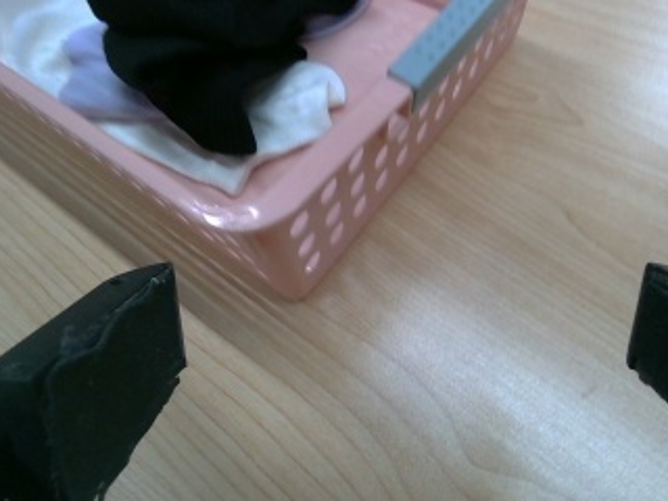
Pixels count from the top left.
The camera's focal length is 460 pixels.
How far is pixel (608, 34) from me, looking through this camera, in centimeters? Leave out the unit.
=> 23.4
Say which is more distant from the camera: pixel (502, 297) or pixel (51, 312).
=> pixel (51, 312)
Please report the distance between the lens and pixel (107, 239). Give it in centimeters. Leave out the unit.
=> 22.1
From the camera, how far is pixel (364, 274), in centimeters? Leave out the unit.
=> 19.4
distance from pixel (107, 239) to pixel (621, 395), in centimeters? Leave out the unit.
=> 22.8
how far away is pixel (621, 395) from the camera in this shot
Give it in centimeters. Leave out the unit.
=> 15.8
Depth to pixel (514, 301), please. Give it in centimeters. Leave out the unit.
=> 17.9
